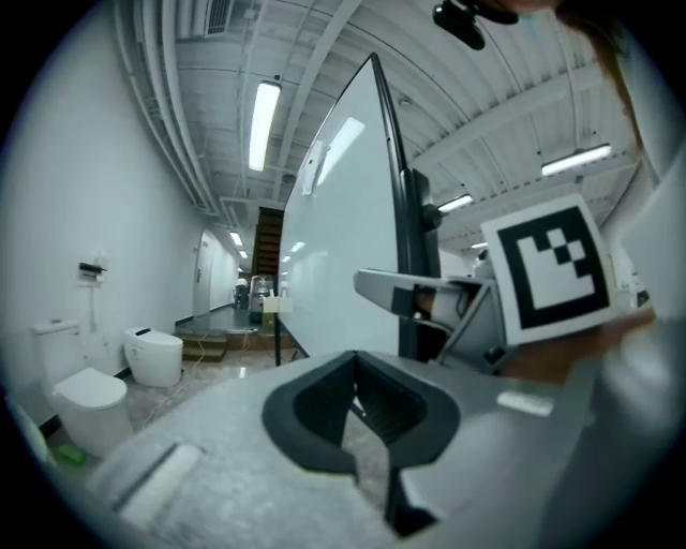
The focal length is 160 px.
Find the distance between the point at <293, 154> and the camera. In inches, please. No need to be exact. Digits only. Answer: 68
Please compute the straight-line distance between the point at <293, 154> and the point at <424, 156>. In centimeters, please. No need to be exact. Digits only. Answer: 164
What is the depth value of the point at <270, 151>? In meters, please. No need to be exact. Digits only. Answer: 1.62
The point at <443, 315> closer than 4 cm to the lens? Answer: No
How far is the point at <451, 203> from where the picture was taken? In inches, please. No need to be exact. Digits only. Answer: 84
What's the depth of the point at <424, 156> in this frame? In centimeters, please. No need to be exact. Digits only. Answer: 161
